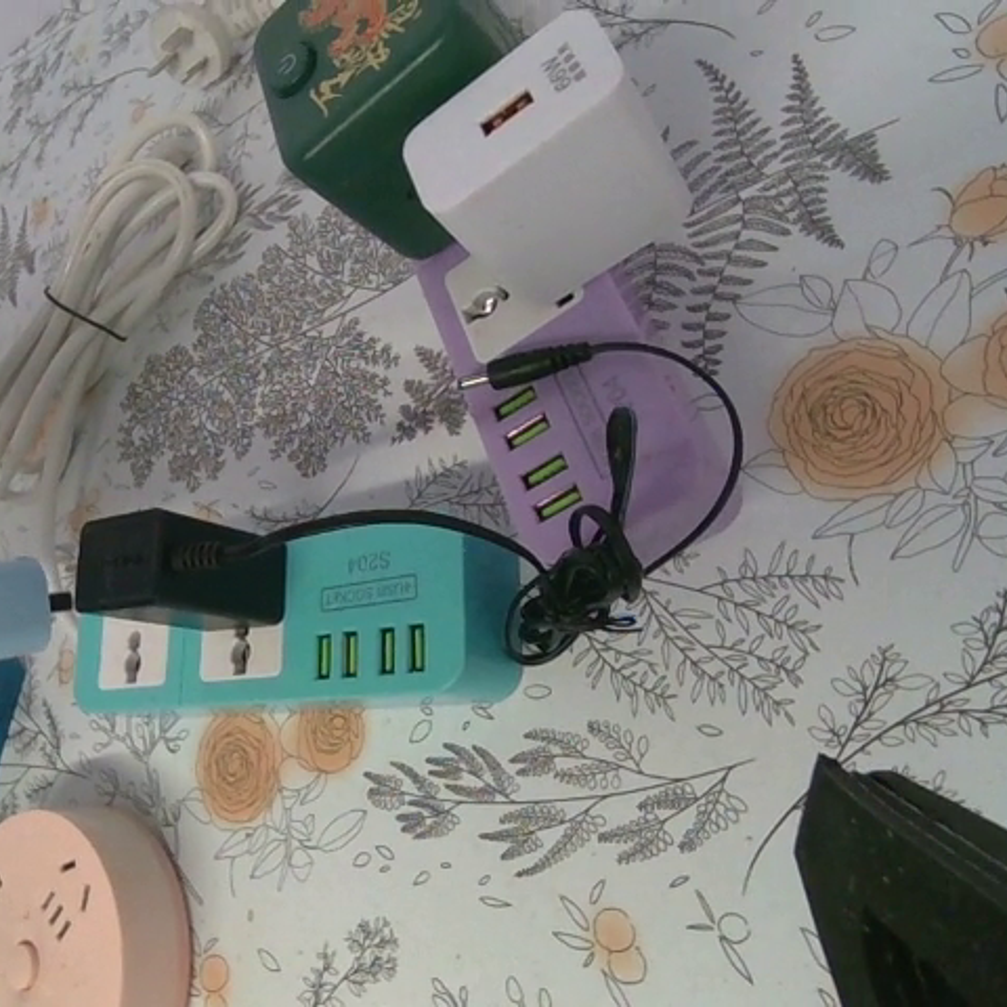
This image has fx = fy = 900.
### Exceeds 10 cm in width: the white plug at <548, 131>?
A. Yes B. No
B. No

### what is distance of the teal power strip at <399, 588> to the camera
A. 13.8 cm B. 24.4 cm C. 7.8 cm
B. 24.4 cm

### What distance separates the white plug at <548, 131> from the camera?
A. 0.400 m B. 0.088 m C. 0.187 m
C. 0.187 m

